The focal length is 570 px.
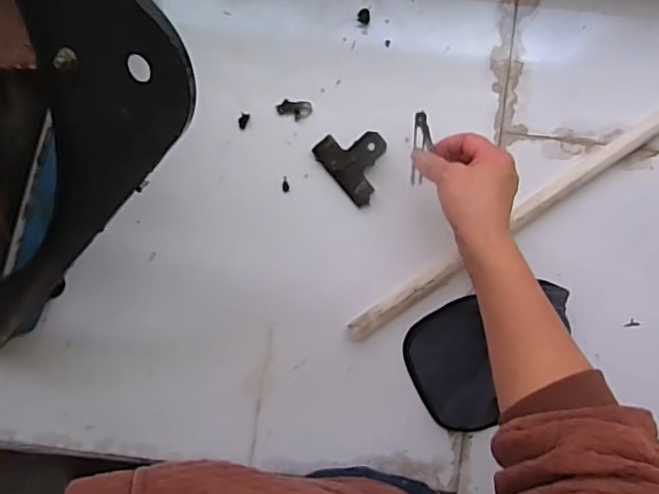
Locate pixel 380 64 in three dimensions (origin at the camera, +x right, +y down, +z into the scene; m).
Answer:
(0.055, -0.198, 0.613)

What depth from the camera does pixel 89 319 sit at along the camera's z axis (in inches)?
25.43

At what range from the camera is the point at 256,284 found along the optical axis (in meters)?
0.636

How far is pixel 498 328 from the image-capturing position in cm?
42.9

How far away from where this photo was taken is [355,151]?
604 millimetres

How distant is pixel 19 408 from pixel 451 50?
0.612m

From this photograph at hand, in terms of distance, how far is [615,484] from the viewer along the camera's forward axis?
0.312 metres

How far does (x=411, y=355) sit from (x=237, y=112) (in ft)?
1.060

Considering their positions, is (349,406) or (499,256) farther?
(349,406)

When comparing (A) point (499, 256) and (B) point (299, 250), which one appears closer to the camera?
(A) point (499, 256)

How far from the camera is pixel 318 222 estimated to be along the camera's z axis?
0.623 m

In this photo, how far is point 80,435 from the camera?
650 mm

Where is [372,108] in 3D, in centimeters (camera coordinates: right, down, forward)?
(4.7, -15.2, 62.1)

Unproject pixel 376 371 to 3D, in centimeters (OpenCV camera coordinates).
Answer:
(5.2, 13.7, 62.4)

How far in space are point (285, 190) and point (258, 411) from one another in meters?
0.244

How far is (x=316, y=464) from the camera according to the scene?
0.625m

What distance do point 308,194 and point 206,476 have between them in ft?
1.214

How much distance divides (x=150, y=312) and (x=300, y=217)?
7.81 inches

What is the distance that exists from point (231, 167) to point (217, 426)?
0.939ft

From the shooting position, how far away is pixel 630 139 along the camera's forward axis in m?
0.579

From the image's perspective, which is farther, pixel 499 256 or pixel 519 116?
pixel 519 116
